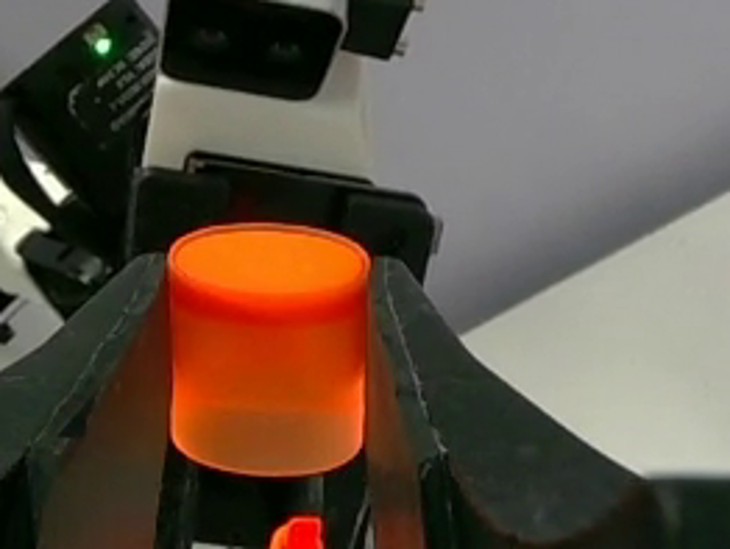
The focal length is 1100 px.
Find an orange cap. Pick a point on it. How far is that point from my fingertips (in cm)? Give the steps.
Where the fingertips would meet: at (268, 280), depth ≈ 14.9 cm
Orange cap: at (266, 299), depth ≈ 13.4 cm
Ahead = object depth − fingertip depth = 13.4 − 14.9 = -1.5 cm
Right of the fingertips ≈ 0.0 cm
Down from the fingertips ≈ 0.0 cm
Straight-line distance = √(ahead² + right² + down²) = √((-1.5)² + 0.0² + 0.0²) = 1.5 cm
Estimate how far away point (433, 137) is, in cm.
91.5
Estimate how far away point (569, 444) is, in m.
0.083
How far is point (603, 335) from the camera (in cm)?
86.3
